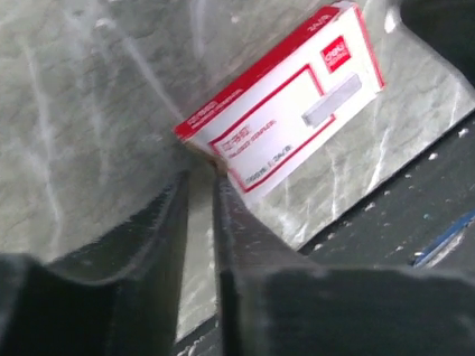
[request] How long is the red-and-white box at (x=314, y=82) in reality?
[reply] 65 mm.
